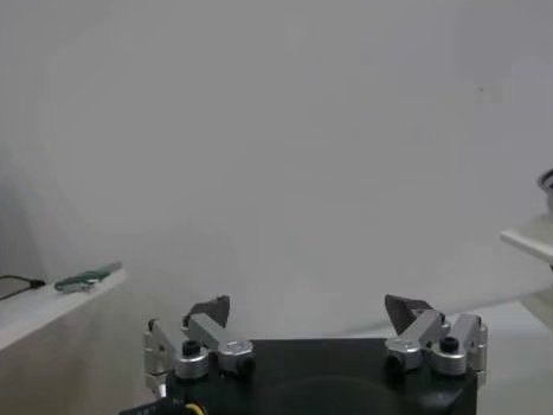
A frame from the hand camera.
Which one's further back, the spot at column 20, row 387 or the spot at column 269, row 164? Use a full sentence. Between the spot at column 20, row 387 and the spot at column 269, row 164, the more distant from the lens is the spot at column 20, row 387.
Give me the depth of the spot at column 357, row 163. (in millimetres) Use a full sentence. The spot at column 357, row 163 sits 615 millimeters from the camera.
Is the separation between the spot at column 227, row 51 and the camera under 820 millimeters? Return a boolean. True
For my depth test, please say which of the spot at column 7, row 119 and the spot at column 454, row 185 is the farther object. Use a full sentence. For the spot at column 7, row 119 versus the spot at column 454, row 185, the deeper object is the spot at column 7, row 119.
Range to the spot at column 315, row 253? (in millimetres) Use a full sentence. In camera coordinates, the spot at column 315, row 253 has a depth of 645 millimeters.
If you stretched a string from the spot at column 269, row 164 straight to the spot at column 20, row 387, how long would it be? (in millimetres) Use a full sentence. The distance from the spot at column 269, row 164 to the spot at column 20, row 387 is 688 millimeters.
